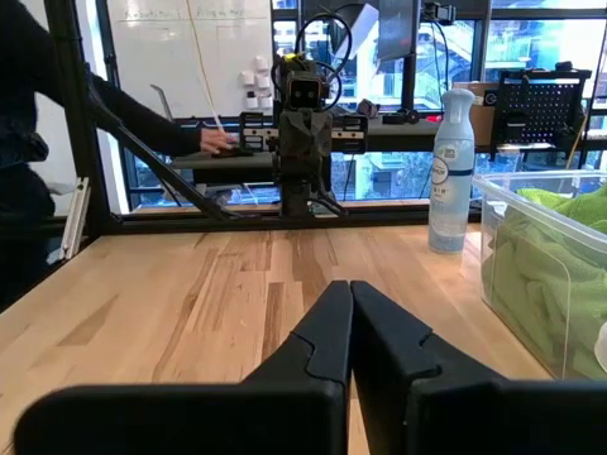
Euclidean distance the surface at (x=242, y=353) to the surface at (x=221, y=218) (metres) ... 0.39
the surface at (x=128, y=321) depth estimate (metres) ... 0.47
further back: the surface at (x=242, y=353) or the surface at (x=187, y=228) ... surface at (x=187, y=228)
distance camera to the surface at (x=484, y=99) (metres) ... 2.30
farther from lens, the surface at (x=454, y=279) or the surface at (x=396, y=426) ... surface at (x=454, y=279)
